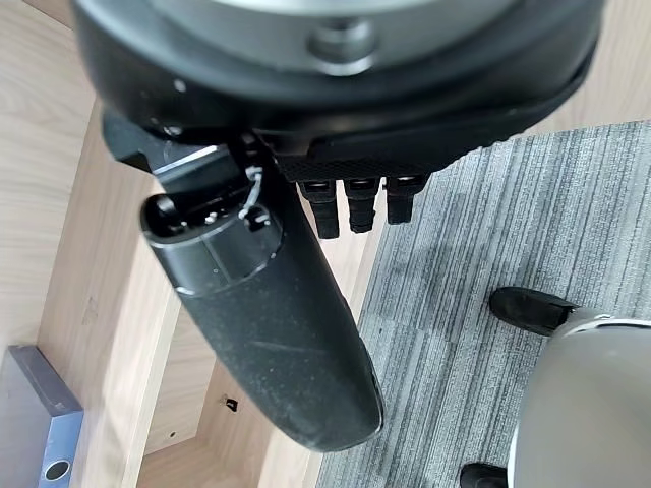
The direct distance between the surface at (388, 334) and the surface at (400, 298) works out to 84 mm.
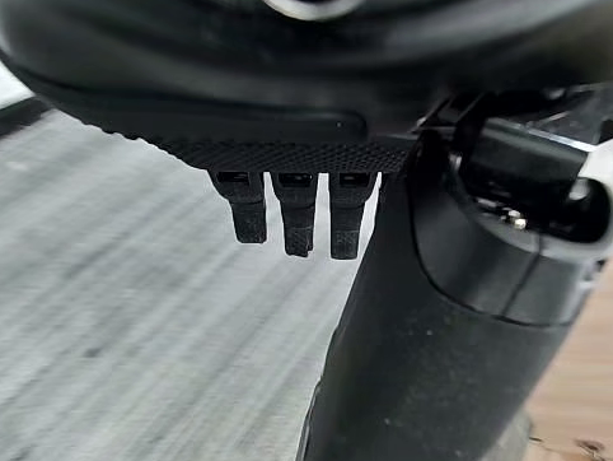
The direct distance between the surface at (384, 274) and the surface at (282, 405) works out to 663 mm.
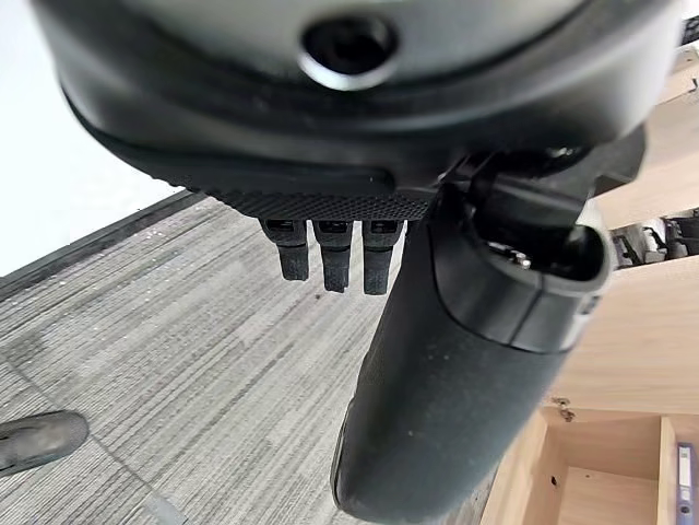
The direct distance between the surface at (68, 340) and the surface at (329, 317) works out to 476 mm.
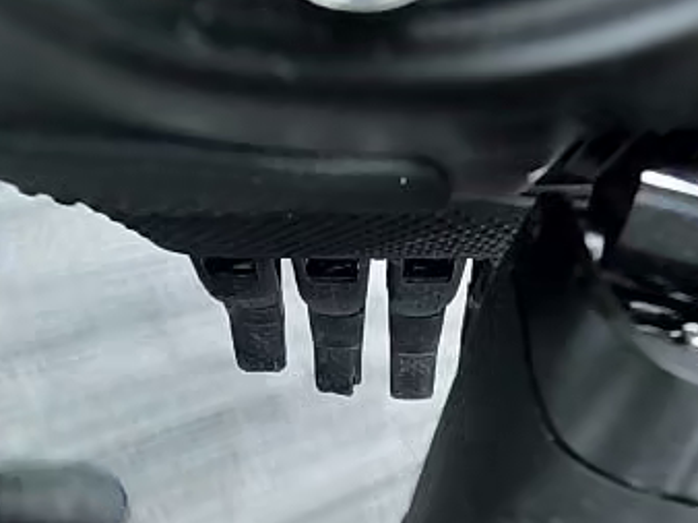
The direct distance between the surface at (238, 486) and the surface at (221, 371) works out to 116 mm.
